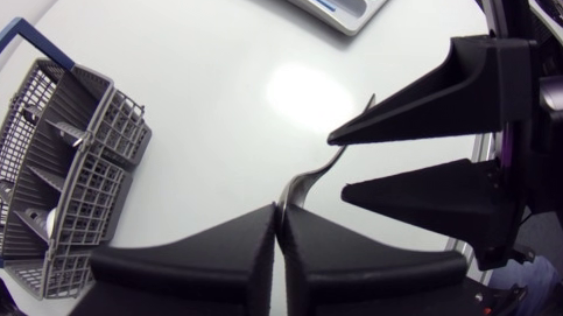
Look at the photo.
From the camera, point (189,56) is more distant than the basket seen at (58,174) by 12.1 cm.
Seen from the camera, point (386,88) lies further off than point (181,236) by about 7.4 cm.
Between point (504,181) and point (259,15), the one lying at greater depth is point (259,15).
The distance between the lens and point (105,138) is 20.0 cm.
Measured in 3D, the distance from point (259,15) to point (189,56) is 12.6 cm.
Point (284,180) sits 30.2 cm from the camera.
